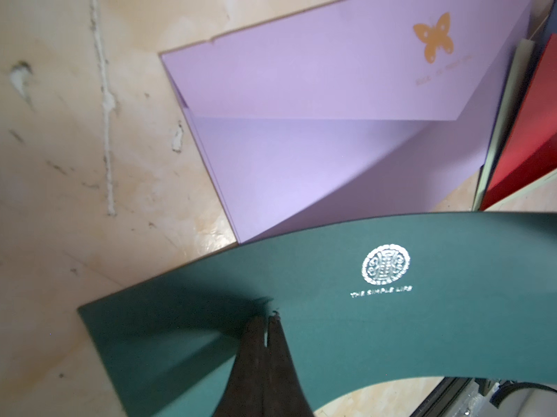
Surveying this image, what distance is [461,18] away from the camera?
0.386 feet

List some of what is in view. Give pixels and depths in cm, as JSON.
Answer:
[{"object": "lilac envelope", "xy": [338, 145], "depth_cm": 9.8}, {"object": "dark green envelope", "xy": [392, 325], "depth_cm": 13.6}]

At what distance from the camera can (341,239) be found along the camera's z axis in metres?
0.104

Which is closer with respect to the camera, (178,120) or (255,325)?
(178,120)

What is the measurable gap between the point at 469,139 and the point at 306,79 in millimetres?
132

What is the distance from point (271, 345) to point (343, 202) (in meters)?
0.062

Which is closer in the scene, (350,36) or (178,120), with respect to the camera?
(178,120)

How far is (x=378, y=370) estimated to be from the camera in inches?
5.89

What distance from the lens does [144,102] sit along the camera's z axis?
0.192ft

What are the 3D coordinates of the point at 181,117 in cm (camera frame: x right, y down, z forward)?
(-2.8, -2.5, 6.4)

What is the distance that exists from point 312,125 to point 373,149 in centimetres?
3.6

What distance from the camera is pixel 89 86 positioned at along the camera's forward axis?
52 millimetres

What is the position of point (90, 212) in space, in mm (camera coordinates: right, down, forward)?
(-50, 1, 58)

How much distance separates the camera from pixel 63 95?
0.050 meters

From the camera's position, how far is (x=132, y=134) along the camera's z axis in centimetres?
5.9

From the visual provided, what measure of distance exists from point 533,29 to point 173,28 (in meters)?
0.229

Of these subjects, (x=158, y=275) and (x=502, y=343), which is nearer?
(x=158, y=275)

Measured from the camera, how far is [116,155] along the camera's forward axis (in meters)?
0.058
